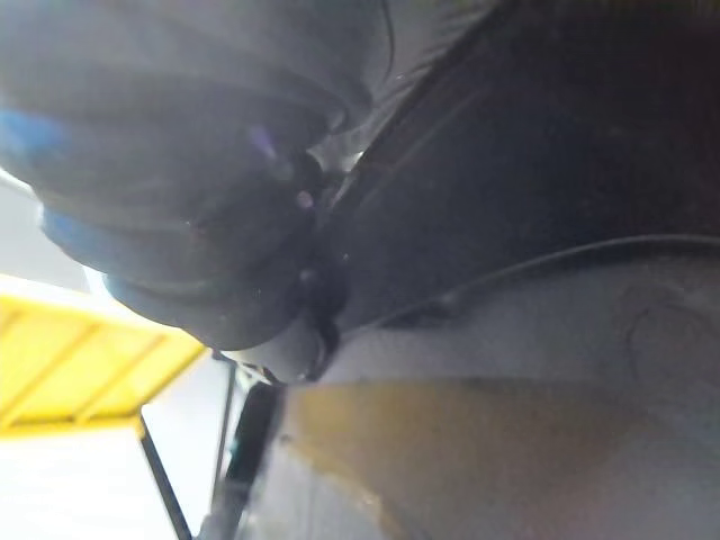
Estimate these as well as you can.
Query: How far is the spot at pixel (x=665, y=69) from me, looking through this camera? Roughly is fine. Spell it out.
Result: Two inches.
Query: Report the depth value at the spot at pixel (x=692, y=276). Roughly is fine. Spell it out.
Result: Two inches.
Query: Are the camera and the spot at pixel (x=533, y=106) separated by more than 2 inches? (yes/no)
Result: Yes.
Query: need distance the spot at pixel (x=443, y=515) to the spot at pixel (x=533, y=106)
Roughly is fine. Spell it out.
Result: Three inches.
